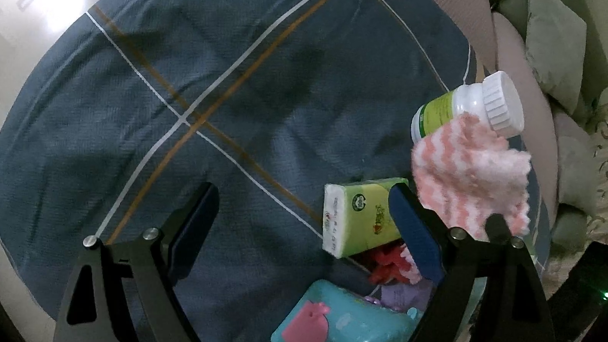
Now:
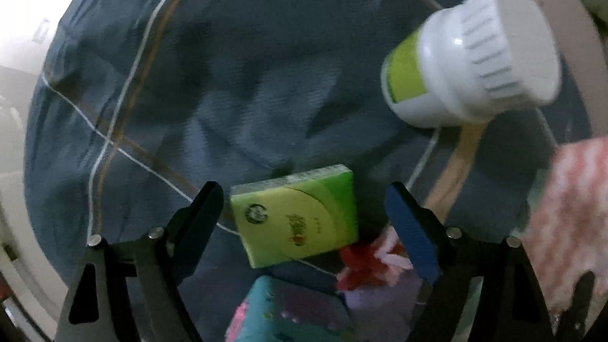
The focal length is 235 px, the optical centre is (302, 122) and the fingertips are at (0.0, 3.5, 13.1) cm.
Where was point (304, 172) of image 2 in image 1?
[377, 180]
